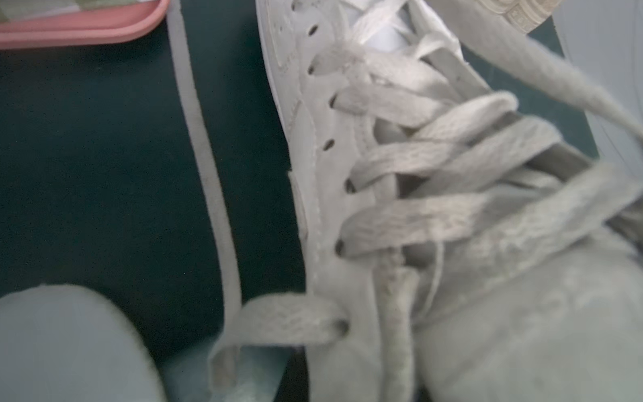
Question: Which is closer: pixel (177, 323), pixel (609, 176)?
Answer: pixel (609, 176)

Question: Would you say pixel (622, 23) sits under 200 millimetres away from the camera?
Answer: no

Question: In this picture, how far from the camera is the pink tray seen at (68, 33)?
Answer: 108 millimetres

